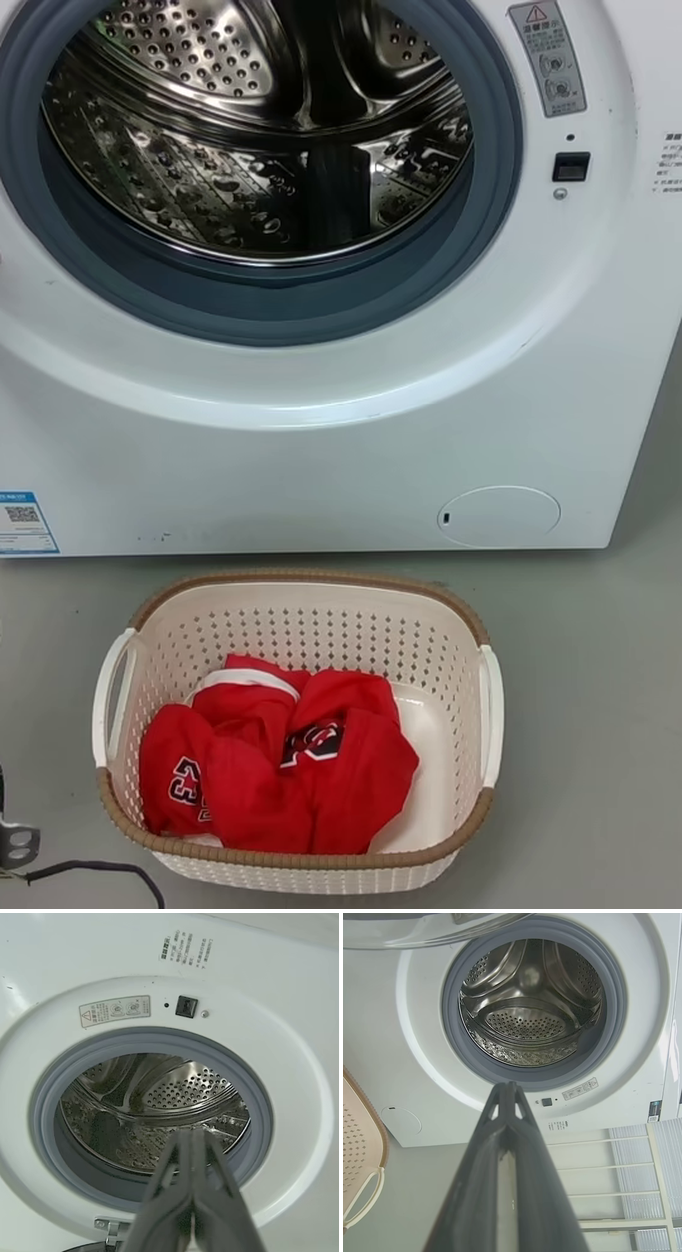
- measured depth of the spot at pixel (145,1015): 0.445 m.
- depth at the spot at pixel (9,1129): 0.534 m.
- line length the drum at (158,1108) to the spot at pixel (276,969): 0.629 m.
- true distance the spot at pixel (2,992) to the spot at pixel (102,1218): 0.406 m.
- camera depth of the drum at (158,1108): 0.982 m.
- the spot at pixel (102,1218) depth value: 0.646 m.
